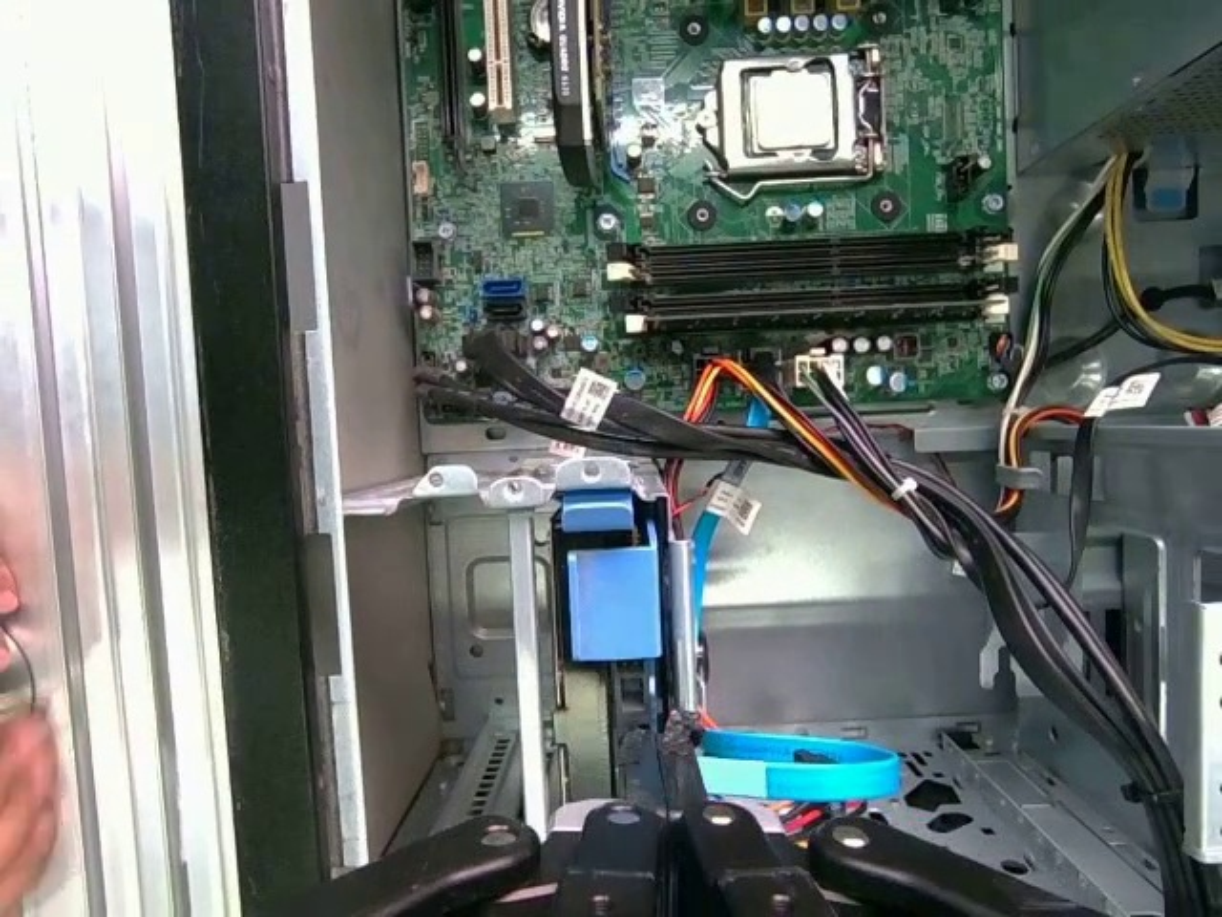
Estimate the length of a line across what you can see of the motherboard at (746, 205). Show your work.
Real span ≈ 24.3 cm
Edges: (411, 205), (1007, 205)
Span in the image = 1007 - 411 = 596 px
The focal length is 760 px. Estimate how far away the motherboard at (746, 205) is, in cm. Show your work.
Depth = focal length · real span / span in the image = 760 · 24.3 / 596 = 31.0 cm
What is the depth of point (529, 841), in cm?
10.6
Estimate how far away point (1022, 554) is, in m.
0.240
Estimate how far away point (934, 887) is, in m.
0.096
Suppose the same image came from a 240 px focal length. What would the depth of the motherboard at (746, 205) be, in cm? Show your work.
Depth = focal length · real span / span in the image = 240 · 24.3 / 596 = 9.8 cm
